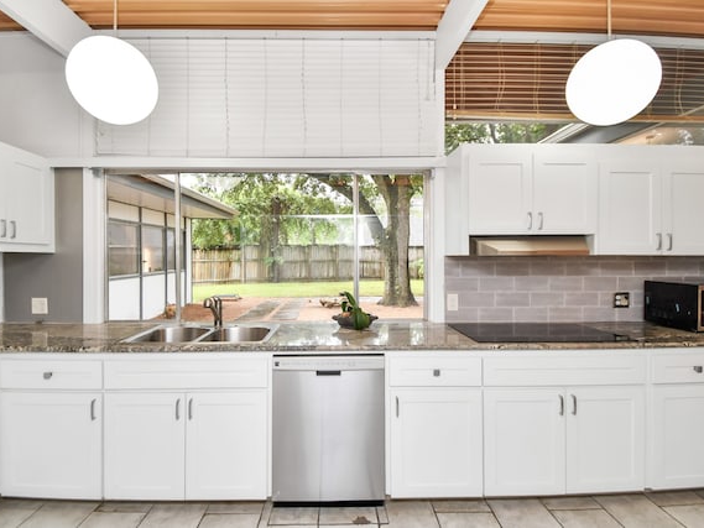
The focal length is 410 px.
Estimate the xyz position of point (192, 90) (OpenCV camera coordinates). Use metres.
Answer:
(-1.13, -1.22, 2.89)

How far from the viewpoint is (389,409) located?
7.39ft

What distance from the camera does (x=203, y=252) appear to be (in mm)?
3021

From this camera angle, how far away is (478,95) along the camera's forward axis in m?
3.09

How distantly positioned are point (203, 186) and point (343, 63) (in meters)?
1.34

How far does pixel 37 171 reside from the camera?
271cm

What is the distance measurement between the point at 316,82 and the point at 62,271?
7.38 ft

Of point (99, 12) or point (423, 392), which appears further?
point (99, 12)

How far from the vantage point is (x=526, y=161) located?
2.62 metres

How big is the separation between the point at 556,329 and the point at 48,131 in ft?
12.2

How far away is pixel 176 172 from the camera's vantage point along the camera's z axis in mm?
2945

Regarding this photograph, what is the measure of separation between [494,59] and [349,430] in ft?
8.98

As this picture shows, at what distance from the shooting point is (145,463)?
2.18 meters

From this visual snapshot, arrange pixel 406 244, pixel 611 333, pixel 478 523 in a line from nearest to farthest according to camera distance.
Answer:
pixel 478 523 → pixel 611 333 → pixel 406 244

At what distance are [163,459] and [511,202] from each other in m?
2.50

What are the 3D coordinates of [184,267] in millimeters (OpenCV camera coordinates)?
(-1234, 28, 3009)

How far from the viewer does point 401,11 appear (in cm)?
271

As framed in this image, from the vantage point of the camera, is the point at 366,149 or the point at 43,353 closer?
the point at 43,353

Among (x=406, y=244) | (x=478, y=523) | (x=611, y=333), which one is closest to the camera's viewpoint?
(x=478, y=523)

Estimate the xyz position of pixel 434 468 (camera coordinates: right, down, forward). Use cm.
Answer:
(45, 111, 225)

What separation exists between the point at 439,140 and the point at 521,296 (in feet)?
4.11

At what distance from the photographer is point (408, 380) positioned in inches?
88.9

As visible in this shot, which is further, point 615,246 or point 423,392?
point 615,246
